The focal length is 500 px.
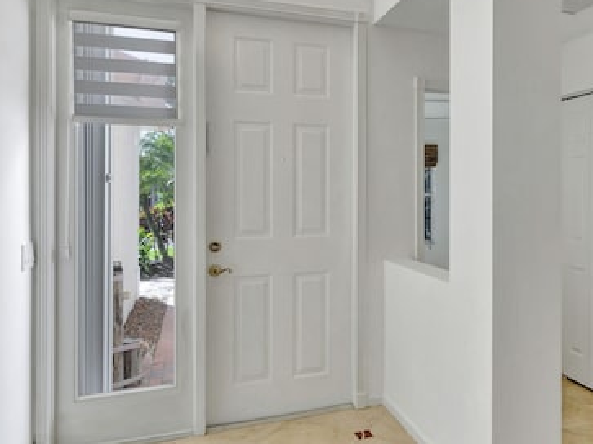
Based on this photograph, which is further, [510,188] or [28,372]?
[28,372]

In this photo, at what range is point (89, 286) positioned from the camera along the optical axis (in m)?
2.82

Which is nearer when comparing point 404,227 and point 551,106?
point 551,106

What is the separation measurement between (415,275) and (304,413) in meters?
1.12

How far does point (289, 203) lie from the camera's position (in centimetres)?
295

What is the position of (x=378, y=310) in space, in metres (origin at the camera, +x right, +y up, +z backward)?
(0.51, -0.54, -3.02)

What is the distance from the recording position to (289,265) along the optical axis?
2972 millimetres

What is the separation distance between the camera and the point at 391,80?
295 cm

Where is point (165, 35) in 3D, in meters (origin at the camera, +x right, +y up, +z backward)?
(-0.68, 1.00, -2.78)

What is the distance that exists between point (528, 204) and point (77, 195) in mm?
2178

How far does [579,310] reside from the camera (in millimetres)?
3141

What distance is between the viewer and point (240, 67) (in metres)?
2.85

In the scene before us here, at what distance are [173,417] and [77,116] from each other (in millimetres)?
1639

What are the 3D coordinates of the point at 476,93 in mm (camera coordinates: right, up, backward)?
(696, 496, -1818)

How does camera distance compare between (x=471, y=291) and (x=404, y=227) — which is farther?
(x=404, y=227)

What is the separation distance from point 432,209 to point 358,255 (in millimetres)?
1087

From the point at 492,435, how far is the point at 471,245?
0.70m

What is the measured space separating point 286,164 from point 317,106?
15.3 inches

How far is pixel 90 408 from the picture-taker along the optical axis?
2.81m

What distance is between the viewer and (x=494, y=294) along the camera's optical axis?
1.74 m

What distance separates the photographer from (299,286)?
9.81 ft
